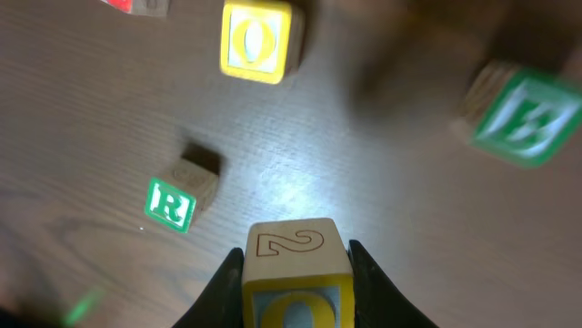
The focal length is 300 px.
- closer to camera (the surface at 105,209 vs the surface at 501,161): surface at 501,161
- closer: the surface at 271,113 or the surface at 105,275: surface at 271,113
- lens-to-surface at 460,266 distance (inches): 6.9
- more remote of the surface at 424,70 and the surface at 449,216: surface at 449,216
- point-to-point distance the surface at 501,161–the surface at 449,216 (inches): 1.6
